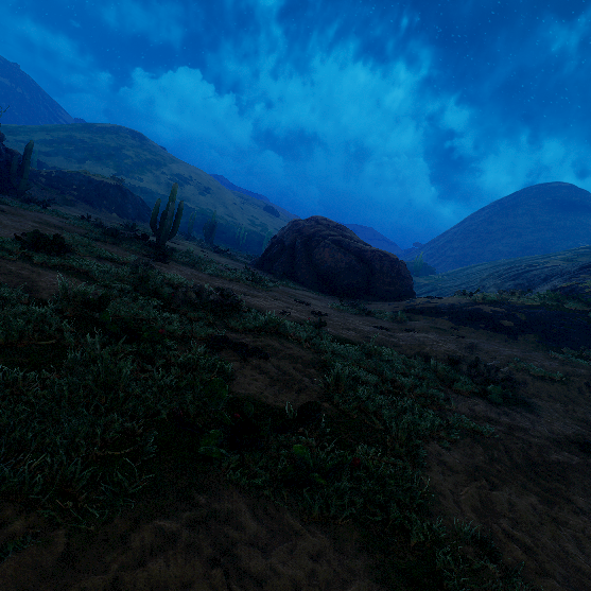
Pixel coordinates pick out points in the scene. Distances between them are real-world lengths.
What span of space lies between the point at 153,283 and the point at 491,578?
7.27 meters

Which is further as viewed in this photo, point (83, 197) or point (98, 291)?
point (83, 197)

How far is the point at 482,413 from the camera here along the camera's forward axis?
19.1 ft

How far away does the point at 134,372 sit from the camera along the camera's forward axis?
3264mm

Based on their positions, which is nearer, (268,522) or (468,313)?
(268,522)

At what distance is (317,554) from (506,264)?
56919 millimetres

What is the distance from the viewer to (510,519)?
2926 millimetres

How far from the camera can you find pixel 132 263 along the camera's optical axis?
28.2 ft

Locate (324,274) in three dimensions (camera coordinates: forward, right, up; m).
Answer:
(20.10, 1.63, 1.21)

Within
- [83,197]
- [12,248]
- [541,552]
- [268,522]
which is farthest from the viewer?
[83,197]

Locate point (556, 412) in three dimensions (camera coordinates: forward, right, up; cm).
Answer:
(722, 539, -244)

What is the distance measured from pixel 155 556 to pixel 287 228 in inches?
935

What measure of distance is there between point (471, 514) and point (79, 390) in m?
3.37

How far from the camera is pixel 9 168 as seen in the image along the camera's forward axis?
21884 millimetres

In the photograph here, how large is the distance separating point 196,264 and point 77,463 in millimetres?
12366

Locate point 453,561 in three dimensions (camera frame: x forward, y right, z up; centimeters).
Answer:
(220, 103, -174)

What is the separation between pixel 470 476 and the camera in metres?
3.46

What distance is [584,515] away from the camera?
11.3 feet

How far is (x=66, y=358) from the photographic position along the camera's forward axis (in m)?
3.17

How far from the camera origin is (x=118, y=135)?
76.5 m

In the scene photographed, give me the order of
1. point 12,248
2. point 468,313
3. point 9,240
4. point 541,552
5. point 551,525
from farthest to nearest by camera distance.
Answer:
point 468,313, point 9,240, point 12,248, point 551,525, point 541,552

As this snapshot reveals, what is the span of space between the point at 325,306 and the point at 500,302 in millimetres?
8171

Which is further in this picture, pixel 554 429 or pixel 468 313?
pixel 468 313
